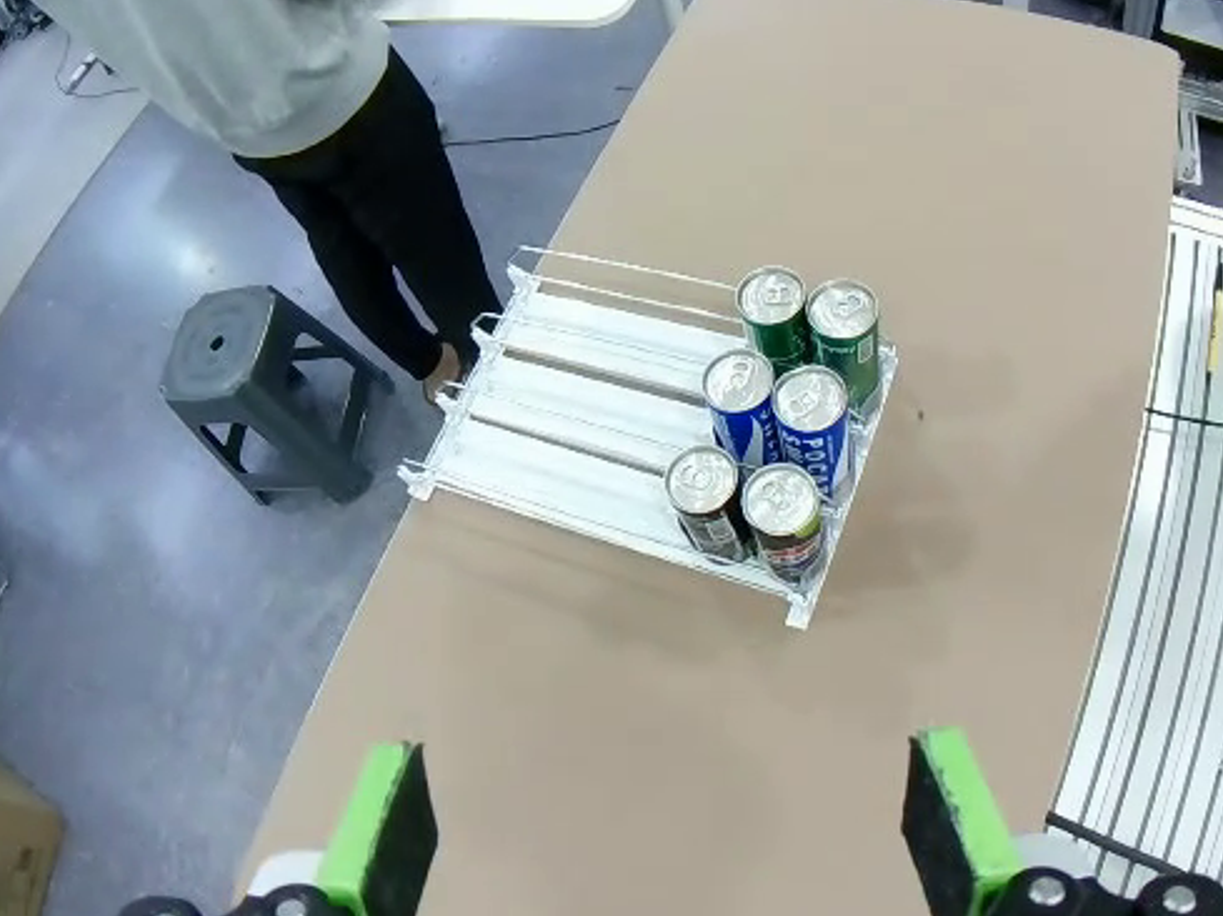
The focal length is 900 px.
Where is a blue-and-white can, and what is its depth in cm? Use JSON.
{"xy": [809, 401], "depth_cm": 60.2}
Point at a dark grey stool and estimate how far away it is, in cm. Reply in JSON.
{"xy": [231, 376], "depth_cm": 156.7}
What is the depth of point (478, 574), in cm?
75.9
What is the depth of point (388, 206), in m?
1.274
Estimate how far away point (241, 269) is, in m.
2.299
